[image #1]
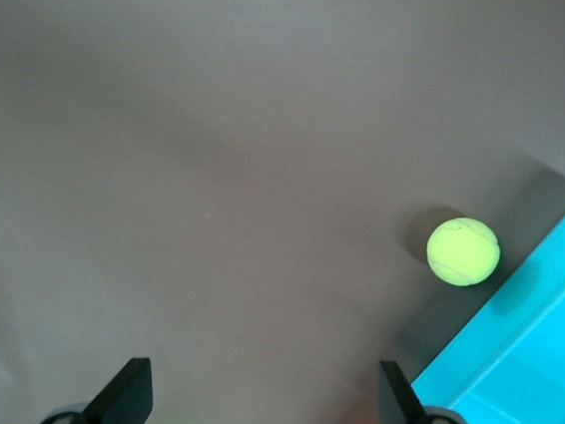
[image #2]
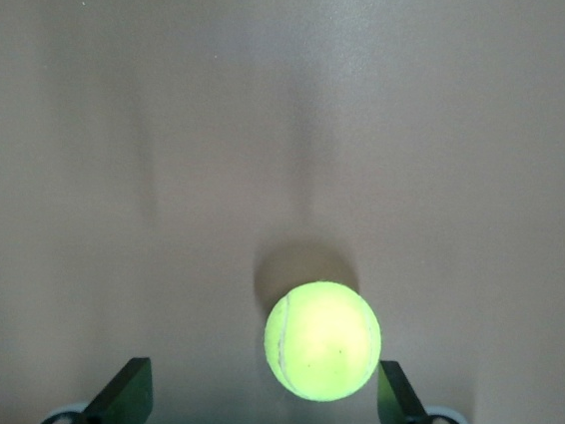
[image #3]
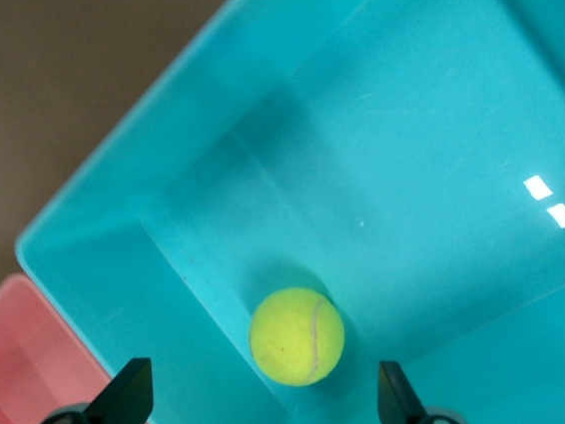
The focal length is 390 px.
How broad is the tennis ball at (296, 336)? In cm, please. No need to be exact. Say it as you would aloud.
Six centimetres.
